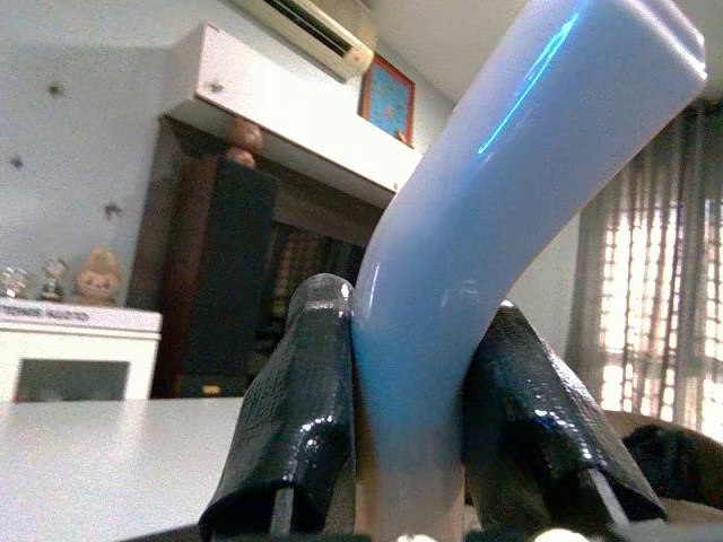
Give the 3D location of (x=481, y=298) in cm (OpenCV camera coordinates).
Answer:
(1.7, 0.5, 6.4)

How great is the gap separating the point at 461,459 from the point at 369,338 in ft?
0.08

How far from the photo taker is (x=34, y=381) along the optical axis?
0.93 m

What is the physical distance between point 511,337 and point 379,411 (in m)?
0.02

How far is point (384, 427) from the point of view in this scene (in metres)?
0.07

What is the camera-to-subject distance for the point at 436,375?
68 millimetres

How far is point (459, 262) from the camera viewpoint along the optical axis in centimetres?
6.2

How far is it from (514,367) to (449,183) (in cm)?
2.7

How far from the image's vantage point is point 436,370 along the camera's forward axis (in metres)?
0.07

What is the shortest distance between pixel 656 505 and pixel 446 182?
0.164 feet

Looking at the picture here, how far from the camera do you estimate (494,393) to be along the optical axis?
6.1cm

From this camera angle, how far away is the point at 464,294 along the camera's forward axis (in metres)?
0.06

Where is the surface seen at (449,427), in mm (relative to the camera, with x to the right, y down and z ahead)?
(14, 26, 72)

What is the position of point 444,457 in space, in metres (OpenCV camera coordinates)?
(0.014, 0.031, 0.074)

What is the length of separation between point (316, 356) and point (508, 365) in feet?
0.09

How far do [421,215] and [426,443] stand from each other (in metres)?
0.04

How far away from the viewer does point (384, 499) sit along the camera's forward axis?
76 millimetres

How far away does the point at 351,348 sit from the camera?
0.07 meters
